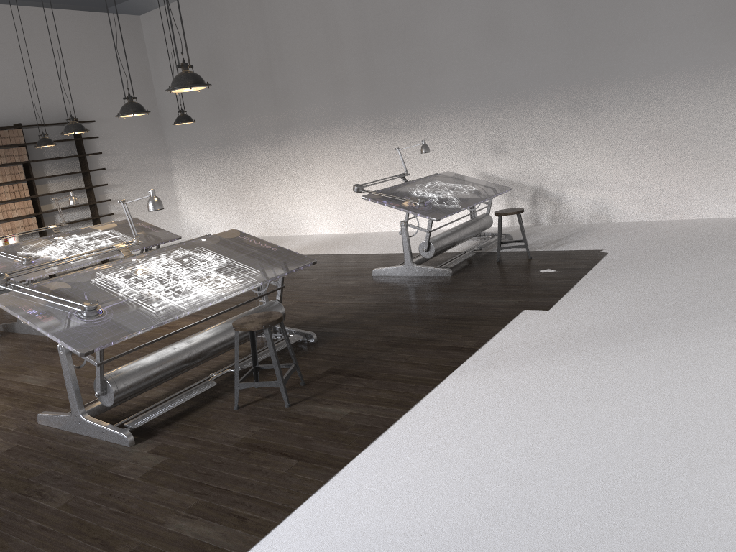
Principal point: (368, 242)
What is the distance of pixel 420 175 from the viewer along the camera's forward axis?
9.46 meters

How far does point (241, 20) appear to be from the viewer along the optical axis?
10691 millimetres

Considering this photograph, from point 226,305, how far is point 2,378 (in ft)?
6.97

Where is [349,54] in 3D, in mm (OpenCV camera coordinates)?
(-279, -2855, 9678)

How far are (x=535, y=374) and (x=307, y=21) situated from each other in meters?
7.74

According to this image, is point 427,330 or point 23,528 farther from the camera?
point 427,330

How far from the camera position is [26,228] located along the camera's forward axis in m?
9.92

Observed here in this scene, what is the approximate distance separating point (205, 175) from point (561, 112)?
677cm

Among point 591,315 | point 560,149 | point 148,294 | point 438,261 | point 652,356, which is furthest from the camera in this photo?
point 560,149

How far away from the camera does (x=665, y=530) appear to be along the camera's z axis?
7.53 feet

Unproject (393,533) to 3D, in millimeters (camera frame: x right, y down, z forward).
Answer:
(100, 1146, 2507)

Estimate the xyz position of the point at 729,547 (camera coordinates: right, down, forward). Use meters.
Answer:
(1.23, 1.04, 2.17)

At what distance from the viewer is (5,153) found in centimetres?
968

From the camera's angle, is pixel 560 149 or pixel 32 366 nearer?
pixel 32 366

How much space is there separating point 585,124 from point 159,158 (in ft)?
26.3

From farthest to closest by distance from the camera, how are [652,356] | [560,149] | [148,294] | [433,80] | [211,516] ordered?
[433,80], [560,149], [148,294], [652,356], [211,516]

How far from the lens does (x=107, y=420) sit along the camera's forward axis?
4.06m

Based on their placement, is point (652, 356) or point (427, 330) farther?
point (427, 330)

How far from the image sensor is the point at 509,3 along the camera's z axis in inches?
323

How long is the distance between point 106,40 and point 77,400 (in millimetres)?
9320

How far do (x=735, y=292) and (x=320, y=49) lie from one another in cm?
712

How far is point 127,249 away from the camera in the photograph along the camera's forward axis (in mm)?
4710

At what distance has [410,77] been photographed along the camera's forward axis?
30.2ft
